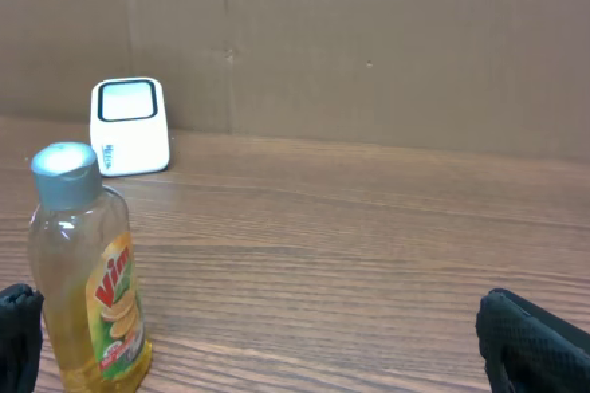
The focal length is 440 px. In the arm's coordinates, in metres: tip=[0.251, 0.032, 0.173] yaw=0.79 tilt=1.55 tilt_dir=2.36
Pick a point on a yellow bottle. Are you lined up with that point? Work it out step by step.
Yellow bottle: pixel (79, 244)
Spot straight below the gripper: below the image
Gap right in the image ≈ -0.099 m
Gap up in the image ≈ 0.109 m
Image right, in the arm's axes = (cos(yaw), sin(yaw)) = (cos(0.79), sin(0.79)) = (0.704, 0.710)
Image up, in the arm's axes = (-sin(yaw), cos(yaw)) = (-0.710, 0.704)
Move = gap right × image right + gap up × image up = -0.099 × (0.704, 0.710) + 0.109 × (-0.710, 0.704) = (-0.147, 0.006) m
Target = tip + move = (0.251, 0.032) + (-0.147, 0.006) = (0.104, 0.038) m
Length of the move = √((-0.147)² + 0.006²) = 0.147 m
Lined up (within 0.02 m)? 0.147 ≥ 0.02, so no
